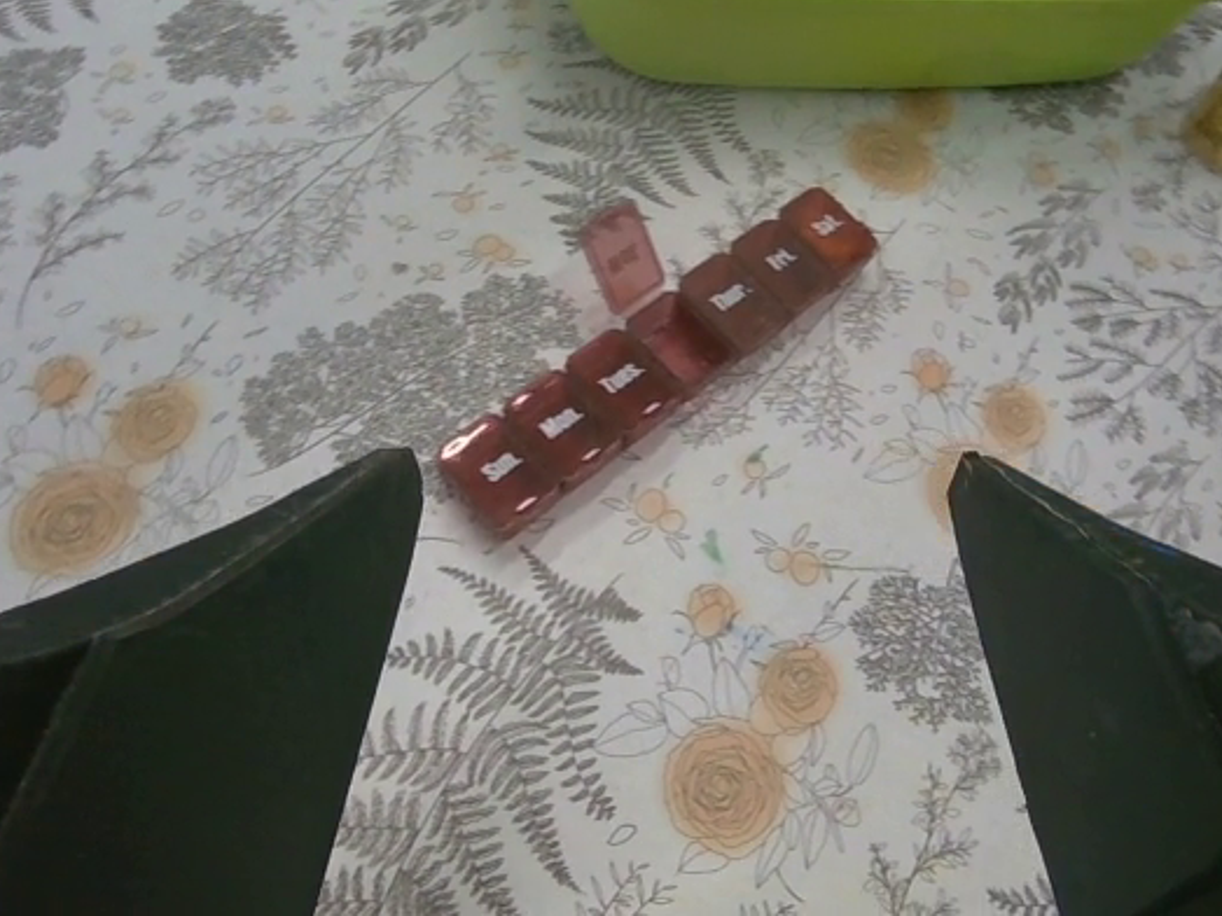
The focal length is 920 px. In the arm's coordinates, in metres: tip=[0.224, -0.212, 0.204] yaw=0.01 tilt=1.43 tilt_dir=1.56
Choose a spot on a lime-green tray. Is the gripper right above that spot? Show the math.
Lime-green tray: at (674, 26)
Spot straight below the gripper: (608, 701)
Offset right in the image ≈ 0.008 m
Offset up in the image ≈ 0.265 m
Image right, in the arm's axes = (cos(yaw), sin(yaw)) = (cos(0.01), sin(0.01)) = (1.000, 0.010)
Image up, in the arm's axes = (-sin(yaw), cos(yaw)) = (-0.010, 1.000)
Move = offset right · image right + offset up · image up = 0.008 · (1.000, 0.010) + 0.265 · (-0.010, 1.000) = (0.005, 0.265) m
New position = tip + move = (0.224, -0.212) + (0.005, 0.265) = (0.229, 0.053) m
Distance to move = √(0.005² + 0.265²) = 0.265 m
Lined up (within 0.02 m)? 0.265 ≥ 0.02, so no
